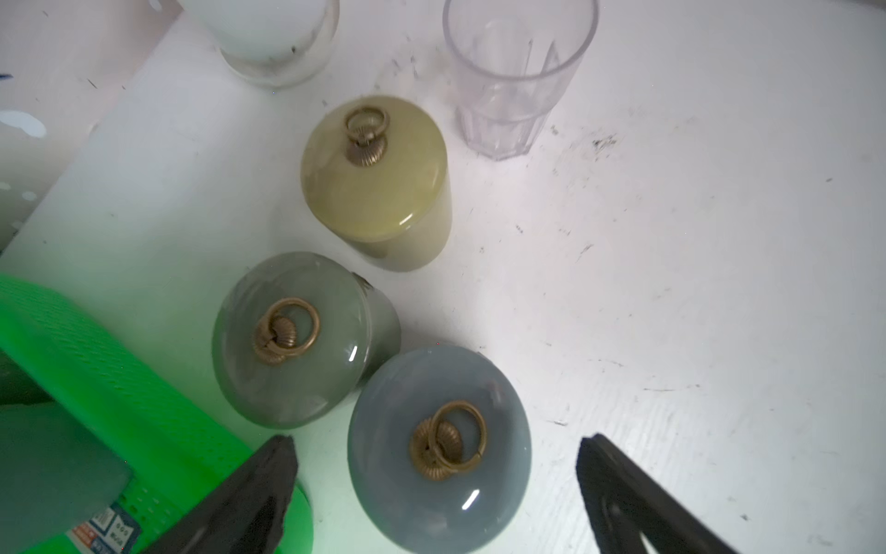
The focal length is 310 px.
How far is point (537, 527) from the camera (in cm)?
19.7
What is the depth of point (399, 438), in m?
0.128
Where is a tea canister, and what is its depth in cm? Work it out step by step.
Pixel: (374, 162)
Edges: (302, 191), (448, 178)
Size in pixels = sqrt((448 - 302)^2 + (191 - 178)^2) = 147 px
Actual size ≈ 7.5 cm
Depth = focal length * actual size / size in pixels = 310 * 7.5 / 147 = 15.8 cm
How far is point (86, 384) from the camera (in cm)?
14.0
